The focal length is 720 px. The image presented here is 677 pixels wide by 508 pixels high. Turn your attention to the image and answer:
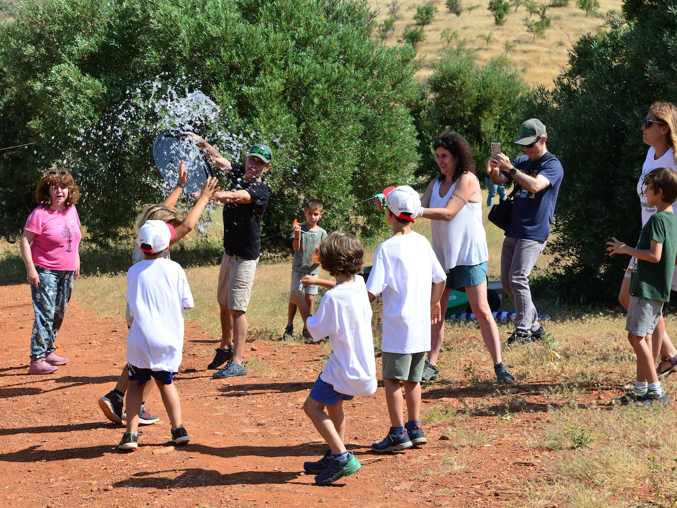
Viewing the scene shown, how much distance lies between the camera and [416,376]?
15.3ft

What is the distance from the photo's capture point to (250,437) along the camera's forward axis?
531 cm

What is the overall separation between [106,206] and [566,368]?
11.8 m

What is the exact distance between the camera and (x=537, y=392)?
19.2 feet

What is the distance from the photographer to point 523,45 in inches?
2100

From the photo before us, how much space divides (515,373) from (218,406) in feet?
8.57

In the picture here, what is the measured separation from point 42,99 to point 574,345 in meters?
13.6

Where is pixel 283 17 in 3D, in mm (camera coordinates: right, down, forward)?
(-1221, -5285, 16069)

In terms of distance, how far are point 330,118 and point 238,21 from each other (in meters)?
2.84

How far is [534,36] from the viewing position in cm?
5545

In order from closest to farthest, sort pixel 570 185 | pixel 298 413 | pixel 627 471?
pixel 627 471
pixel 298 413
pixel 570 185

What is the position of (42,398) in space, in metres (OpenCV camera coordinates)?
(-2.70, 1.32, 6.53)

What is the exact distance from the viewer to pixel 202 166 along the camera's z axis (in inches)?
407

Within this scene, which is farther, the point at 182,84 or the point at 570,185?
the point at 182,84

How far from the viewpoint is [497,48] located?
53.5 metres

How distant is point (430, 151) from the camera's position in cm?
2744

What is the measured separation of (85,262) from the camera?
17340 millimetres

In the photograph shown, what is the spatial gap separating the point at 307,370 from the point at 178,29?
32.3 feet

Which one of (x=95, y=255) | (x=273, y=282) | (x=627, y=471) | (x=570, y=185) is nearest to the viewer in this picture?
(x=627, y=471)

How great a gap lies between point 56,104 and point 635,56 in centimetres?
1108

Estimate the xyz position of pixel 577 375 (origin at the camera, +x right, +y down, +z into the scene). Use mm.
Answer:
(2017, 1030, 6145)

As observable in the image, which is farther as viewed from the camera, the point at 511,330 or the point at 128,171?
the point at 128,171

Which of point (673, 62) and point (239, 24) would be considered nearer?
point (673, 62)
